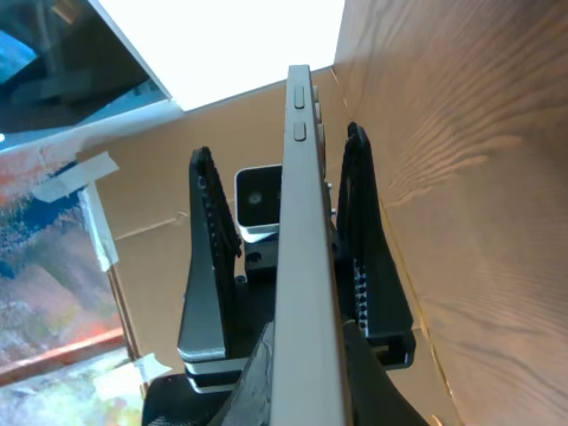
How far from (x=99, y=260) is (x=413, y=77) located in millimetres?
683

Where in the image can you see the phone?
(301, 213)

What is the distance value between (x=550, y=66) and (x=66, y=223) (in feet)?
2.792

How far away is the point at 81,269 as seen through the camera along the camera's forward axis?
0.797 meters

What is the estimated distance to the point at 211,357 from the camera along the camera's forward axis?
0.140m

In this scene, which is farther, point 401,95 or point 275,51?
point 275,51

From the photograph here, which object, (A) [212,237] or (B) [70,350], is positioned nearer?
(A) [212,237]

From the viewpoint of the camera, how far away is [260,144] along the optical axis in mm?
810

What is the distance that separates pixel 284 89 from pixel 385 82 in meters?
0.306

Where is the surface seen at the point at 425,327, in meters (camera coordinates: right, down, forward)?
(0.291, 0.234, 0.778)

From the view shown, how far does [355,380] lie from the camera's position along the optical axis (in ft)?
0.220

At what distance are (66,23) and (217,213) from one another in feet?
2.014

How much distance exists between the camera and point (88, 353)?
2.559 feet

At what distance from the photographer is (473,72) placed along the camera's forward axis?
0.344m

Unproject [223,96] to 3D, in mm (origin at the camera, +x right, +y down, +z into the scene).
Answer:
(-129, -249, 824)

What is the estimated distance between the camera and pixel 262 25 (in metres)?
0.641

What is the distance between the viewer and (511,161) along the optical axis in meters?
0.332

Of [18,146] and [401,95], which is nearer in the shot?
[401,95]
